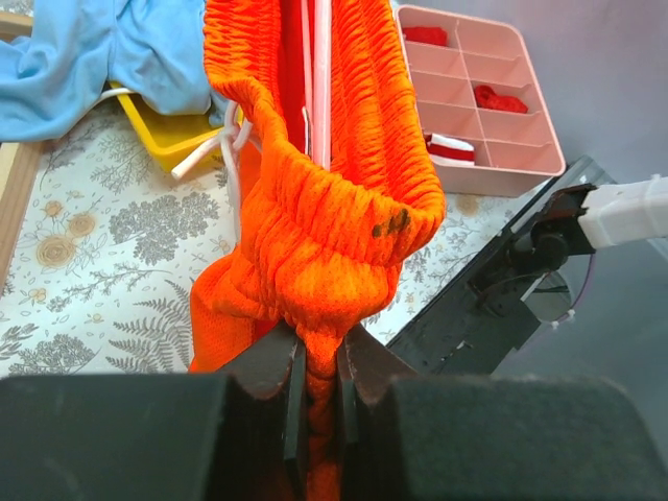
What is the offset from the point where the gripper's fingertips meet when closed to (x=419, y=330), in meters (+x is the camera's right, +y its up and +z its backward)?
(0.125, -0.082, -0.391)

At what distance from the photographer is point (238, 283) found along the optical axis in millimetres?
115

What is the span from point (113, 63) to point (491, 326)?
0.590m

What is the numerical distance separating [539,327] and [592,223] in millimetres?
186

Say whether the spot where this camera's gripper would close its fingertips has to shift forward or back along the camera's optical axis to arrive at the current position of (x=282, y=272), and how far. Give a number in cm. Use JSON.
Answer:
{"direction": "back", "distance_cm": 5.2}

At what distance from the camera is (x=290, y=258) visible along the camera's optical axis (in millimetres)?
97

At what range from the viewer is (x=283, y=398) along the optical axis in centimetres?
6.8

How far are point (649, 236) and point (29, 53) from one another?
2.323ft

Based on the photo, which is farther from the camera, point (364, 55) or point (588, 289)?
point (588, 289)

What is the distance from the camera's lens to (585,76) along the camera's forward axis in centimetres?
67.1

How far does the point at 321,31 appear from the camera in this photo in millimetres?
119

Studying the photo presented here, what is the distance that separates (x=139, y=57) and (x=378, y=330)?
442mm

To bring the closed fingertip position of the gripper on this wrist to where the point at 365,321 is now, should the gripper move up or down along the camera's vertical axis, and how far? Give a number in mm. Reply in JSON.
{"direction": "down", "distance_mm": 68}

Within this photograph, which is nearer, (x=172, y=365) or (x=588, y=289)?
(x=172, y=365)

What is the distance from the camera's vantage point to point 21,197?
1.509 ft

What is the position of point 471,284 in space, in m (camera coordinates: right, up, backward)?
(0.209, -0.043, -0.586)

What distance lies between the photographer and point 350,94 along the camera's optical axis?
0.422 feet

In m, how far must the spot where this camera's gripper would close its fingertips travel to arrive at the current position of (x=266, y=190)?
0.058

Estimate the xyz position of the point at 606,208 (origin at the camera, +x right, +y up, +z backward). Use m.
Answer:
(0.313, 0.051, -0.451)

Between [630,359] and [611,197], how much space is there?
0.300 meters

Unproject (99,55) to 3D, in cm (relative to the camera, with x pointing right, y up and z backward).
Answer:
(-26.4, 23.1, -47.1)

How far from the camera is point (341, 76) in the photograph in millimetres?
131

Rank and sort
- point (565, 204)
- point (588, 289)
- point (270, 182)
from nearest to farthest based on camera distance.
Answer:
point (270, 182)
point (565, 204)
point (588, 289)

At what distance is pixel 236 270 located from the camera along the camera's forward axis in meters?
0.116

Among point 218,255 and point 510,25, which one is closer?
point 218,255

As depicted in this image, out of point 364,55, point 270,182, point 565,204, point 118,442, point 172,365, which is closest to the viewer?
point 118,442

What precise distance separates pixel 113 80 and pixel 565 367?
0.707 meters
